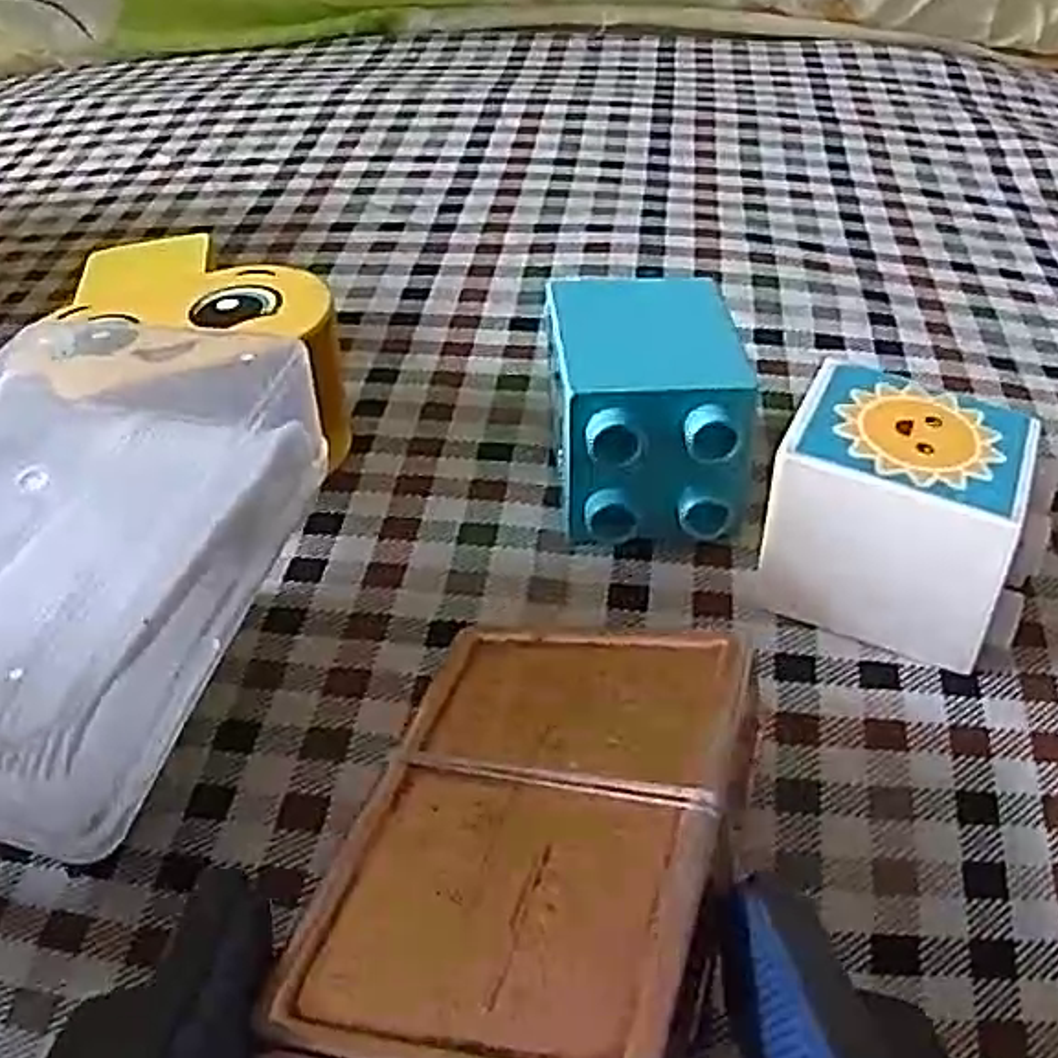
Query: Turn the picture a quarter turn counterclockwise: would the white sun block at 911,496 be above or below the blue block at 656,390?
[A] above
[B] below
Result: A
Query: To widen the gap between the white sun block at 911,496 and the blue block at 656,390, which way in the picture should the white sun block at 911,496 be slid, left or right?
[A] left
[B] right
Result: B
